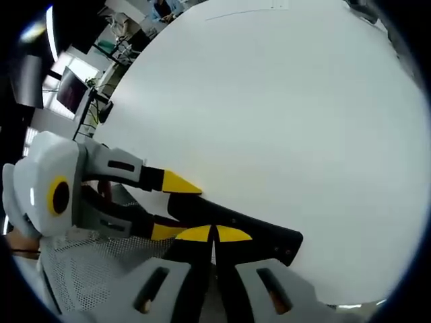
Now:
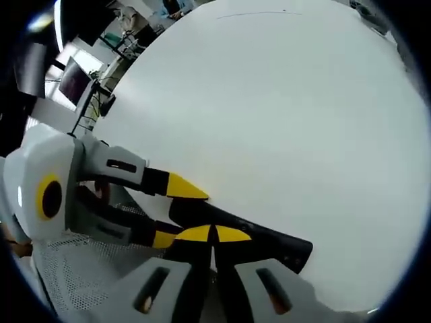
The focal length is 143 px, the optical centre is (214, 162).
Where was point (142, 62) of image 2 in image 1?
[138, 66]
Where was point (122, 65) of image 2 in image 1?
[118, 71]
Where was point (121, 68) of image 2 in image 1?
[117, 74]
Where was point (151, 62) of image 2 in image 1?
[147, 66]
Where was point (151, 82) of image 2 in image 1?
[147, 85]
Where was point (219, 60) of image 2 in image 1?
[211, 59]
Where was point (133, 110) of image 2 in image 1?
[131, 114]
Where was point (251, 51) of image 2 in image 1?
[242, 48]
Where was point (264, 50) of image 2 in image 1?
[254, 46]
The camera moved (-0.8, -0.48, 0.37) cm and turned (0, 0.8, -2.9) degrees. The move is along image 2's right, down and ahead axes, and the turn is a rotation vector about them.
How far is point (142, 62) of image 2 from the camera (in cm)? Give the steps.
Match in image 1: (138, 66)
Lens distortion: too large to triangulate
Estimated depth ≈ 43.8 cm
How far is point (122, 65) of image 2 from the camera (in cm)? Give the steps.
Match in image 1: (118, 71)
Lens distortion: too large to triangulate
Estimated depth ≈ 143.3 cm
